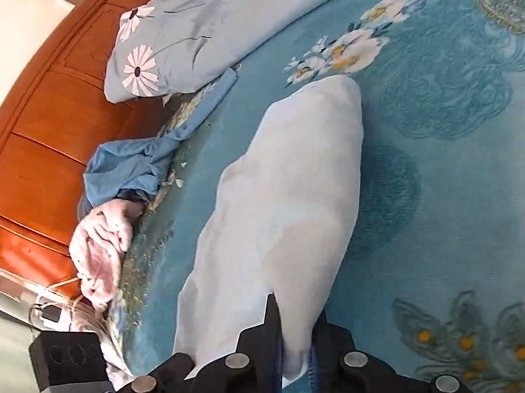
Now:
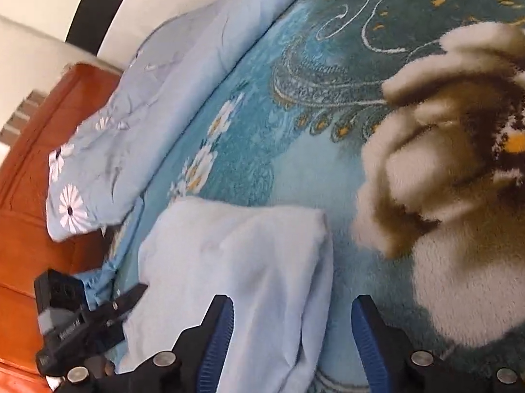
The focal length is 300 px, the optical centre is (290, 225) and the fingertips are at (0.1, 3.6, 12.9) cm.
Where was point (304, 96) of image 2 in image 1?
out of view
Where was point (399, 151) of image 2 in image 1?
out of view
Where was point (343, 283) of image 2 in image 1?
out of view
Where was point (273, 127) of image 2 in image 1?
[495, 41]
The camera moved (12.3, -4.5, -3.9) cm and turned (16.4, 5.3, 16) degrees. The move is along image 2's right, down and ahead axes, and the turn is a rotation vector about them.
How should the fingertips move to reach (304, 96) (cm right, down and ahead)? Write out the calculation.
In image 1: out of view, so can't triangulate
Estimated depth ~ 23.3 cm
Right of the camera ~ 1.2 cm
Down from the camera ~ -10.7 cm
From the fingertips = (right, down, depth) - fingertips = (1.2, -10.7, 23.3) - (0.1, 3.6, 12.9) = (1.1, -14.3, 10.4) cm
If I closed now, would that point be between the fingertips? no
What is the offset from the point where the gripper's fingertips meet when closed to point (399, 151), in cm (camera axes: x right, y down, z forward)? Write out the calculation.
In image 1: out of view, so can't triangulate
Estimated depth ~ 13.5 cm
Right of the camera ~ 5.3 cm
Down from the camera ~ -3.6 cm
From the fingertips = (right, down, depth) - fingertips = (5.3, -3.6, 13.5) - (0.1, 3.6, 12.9) = (5.2, -7.2, 0.6) cm
If I closed now, would that point be between the fingertips? no
